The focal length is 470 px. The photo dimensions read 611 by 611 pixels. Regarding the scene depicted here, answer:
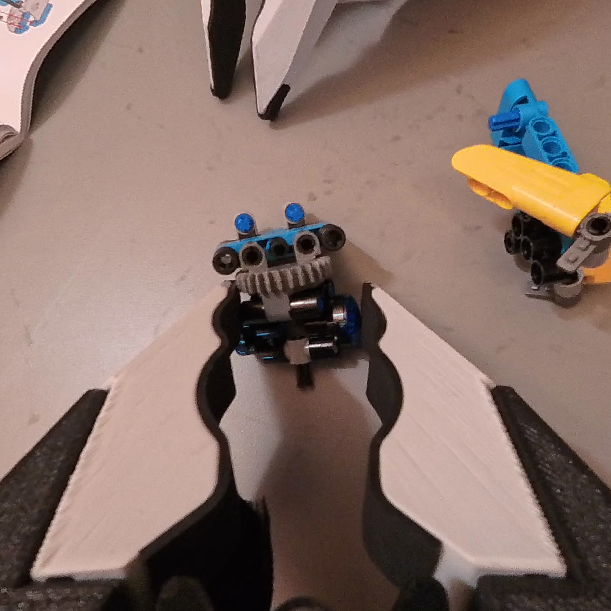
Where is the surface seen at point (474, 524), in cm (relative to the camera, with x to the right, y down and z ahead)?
(2.4, 3.2, 6.6)

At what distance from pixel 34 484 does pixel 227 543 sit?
3.2 cm

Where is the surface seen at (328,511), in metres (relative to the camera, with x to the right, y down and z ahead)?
(0.007, 0.063, 0.137)

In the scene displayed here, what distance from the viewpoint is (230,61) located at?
18.4cm

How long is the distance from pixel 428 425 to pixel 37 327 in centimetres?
15.5

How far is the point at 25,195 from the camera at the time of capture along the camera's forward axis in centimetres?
19.7

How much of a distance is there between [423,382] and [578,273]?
68 millimetres

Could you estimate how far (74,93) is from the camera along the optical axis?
20.9cm

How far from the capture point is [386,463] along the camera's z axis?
2.96 inches

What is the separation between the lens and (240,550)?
0.137m

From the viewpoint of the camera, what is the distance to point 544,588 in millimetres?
58

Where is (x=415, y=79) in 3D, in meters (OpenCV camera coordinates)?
(0.041, -0.083, 0.180)

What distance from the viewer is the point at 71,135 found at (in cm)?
20.2

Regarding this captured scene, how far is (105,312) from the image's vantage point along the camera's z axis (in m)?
0.173

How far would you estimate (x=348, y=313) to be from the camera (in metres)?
0.137
